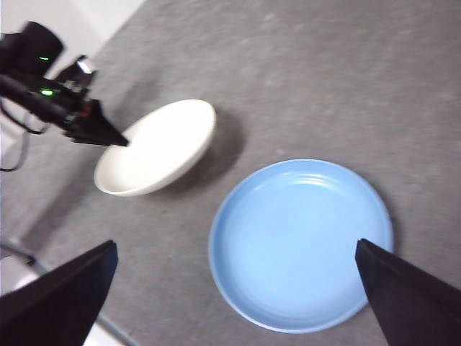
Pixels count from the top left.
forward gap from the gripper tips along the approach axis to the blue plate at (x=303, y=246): 21.0 centimetres
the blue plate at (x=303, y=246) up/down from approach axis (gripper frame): down: 14.0 centimetres
